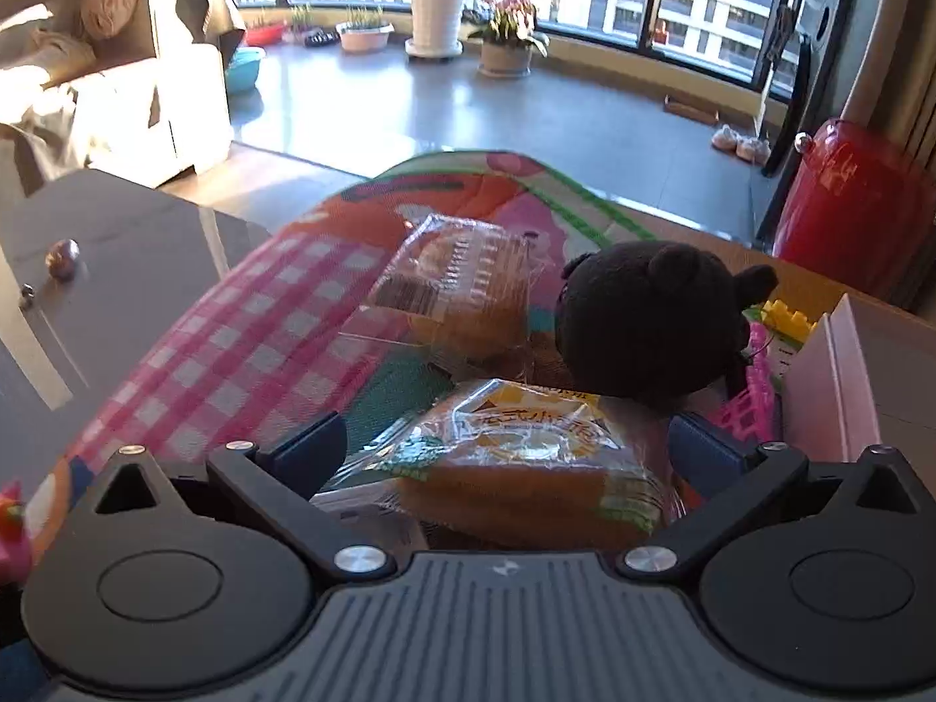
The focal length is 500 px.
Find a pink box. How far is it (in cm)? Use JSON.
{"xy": [830, 394], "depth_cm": 17.6}
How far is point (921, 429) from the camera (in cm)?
19.6
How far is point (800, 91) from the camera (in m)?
1.14
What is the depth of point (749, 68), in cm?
249.1
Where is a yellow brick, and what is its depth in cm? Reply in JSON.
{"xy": [787, 319], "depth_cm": 27.6}
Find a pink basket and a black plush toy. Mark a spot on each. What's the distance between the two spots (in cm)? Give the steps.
Pink basket: pixel (755, 401), depth ≈ 17.7 cm
Black plush toy: pixel (653, 322), depth ≈ 17.7 cm
Gap in the image plane ≈ 5.5 cm
Depth gap = 17.7 - 17.7 = 0.0 cm
Straight-line distance = sqrt(gap in the image plane^2 + depth gap^2) = sqrt(5.5^2 + 0.0^2) = 5.5 cm
